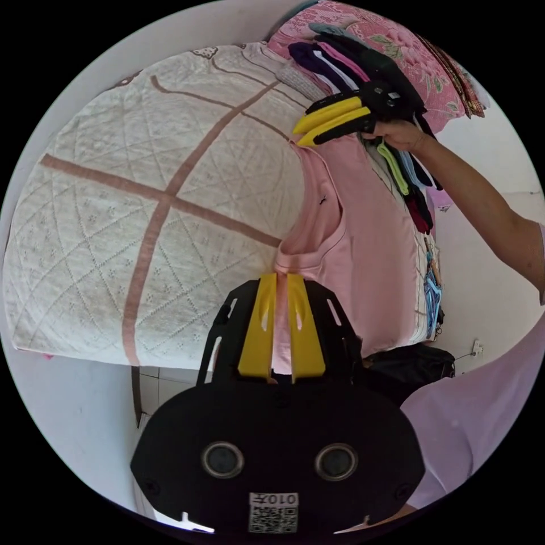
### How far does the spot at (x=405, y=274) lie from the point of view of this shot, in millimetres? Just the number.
463

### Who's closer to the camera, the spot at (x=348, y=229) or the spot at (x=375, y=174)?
spot at (x=348, y=229)

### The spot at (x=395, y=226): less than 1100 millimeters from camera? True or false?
true

